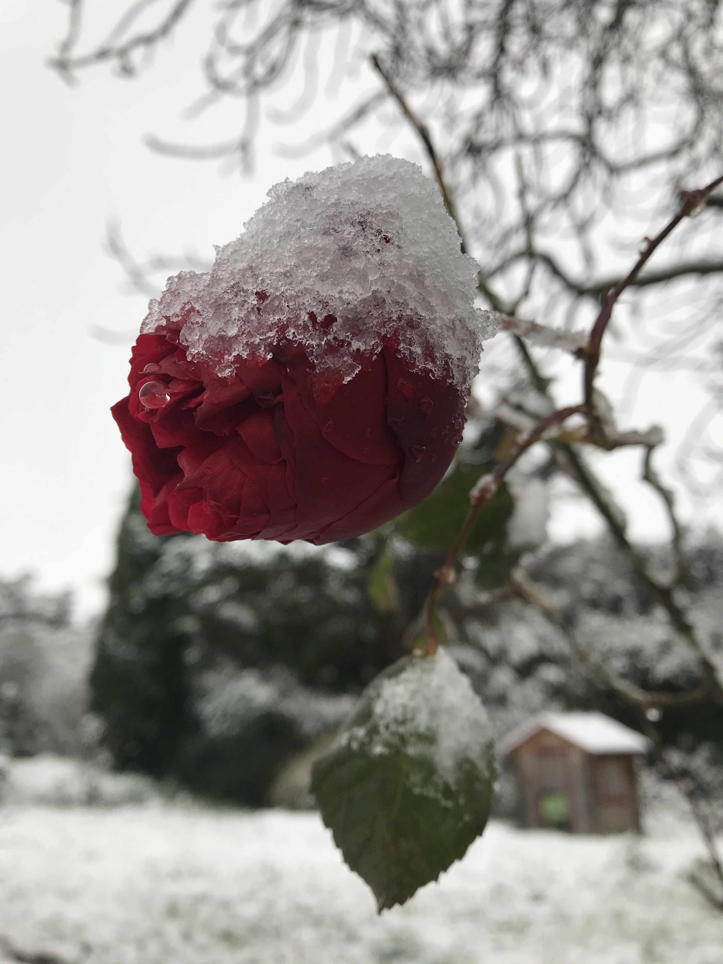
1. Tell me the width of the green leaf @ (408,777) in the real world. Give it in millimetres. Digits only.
36
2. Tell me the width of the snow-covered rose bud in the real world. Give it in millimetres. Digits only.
52
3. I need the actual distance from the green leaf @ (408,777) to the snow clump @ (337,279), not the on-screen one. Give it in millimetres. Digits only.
103
